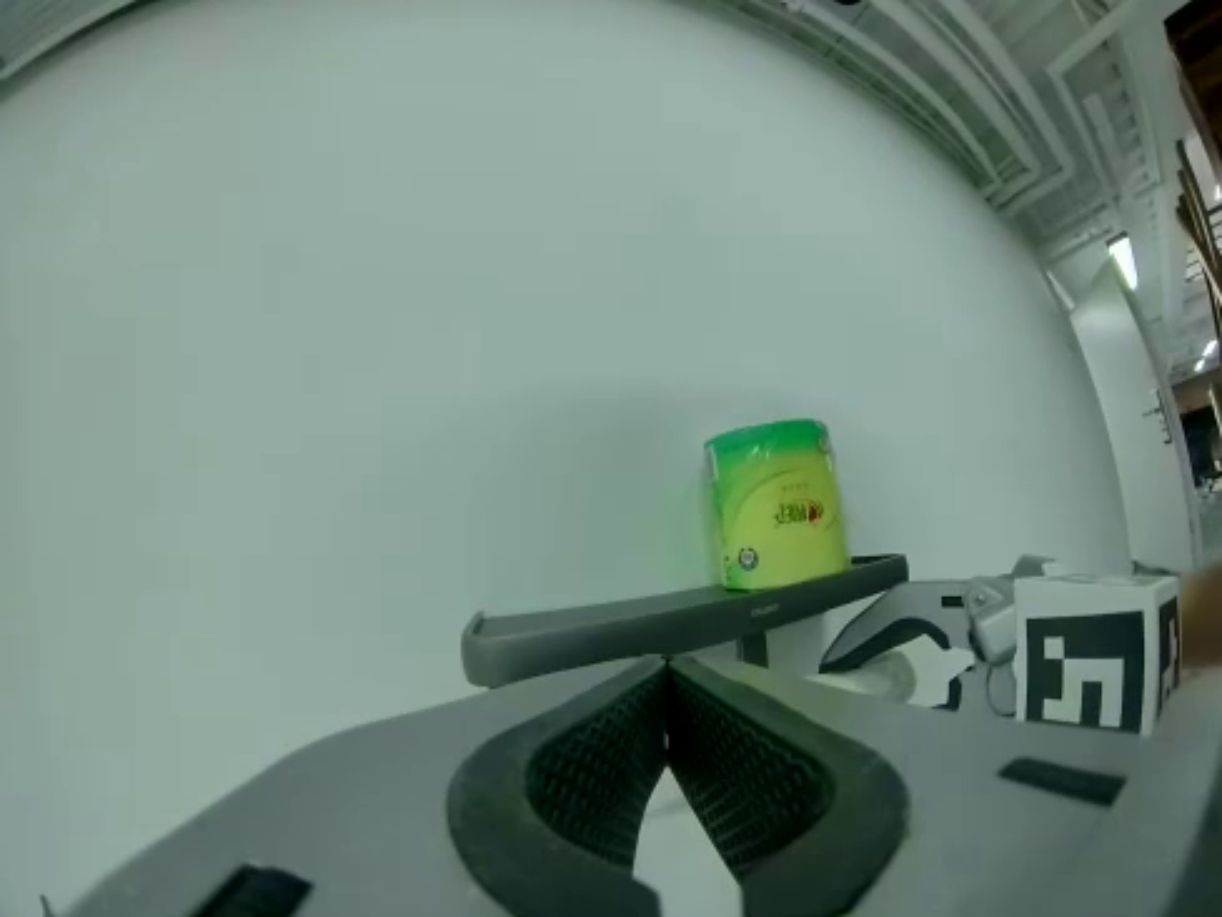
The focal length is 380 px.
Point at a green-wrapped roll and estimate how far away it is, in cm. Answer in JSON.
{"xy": [775, 502], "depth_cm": 22.7}
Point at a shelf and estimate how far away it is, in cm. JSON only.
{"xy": [664, 630], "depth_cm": 16.5}
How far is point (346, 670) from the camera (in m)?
0.177
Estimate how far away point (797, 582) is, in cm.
20.6
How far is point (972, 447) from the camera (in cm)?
50.1
